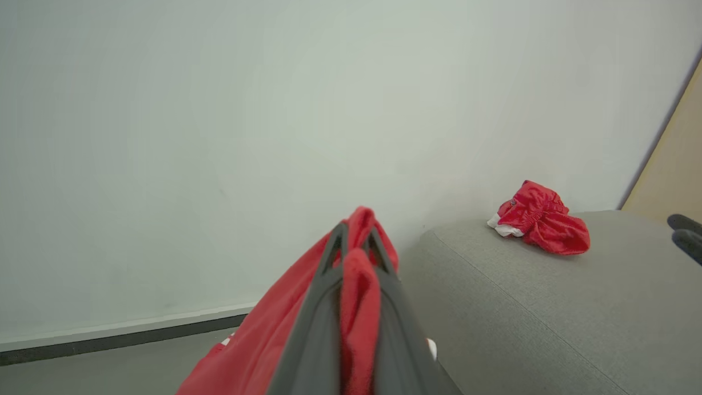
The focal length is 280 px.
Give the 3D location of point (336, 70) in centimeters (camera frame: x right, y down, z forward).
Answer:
(-2.9, -25.1, 55.9)

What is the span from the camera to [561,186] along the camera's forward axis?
3.519 ft

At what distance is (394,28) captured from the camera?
0.572m

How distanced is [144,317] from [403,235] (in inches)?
26.76

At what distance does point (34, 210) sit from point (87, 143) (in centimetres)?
15.0

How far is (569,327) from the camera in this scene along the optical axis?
0.413 m

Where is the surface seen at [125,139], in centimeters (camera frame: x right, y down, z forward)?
(-37.7, -9.8, 45.4)

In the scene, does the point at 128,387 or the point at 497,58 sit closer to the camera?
the point at 128,387

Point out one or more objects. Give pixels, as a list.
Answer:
- wooden panel [683,151]
- red cloth [358,289]

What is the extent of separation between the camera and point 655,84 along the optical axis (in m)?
1.075

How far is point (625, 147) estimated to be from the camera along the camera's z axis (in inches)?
46.26

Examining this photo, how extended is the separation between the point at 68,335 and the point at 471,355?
31.75 inches

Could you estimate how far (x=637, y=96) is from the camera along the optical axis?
105.1 cm

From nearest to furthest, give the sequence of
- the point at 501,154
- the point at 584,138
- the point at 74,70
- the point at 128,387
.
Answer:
the point at 74,70
the point at 128,387
the point at 501,154
the point at 584,138

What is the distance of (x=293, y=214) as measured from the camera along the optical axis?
2.114ft

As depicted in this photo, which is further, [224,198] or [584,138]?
[584,138]

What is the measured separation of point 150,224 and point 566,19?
1.125m

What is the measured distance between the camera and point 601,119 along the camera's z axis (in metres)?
1.005
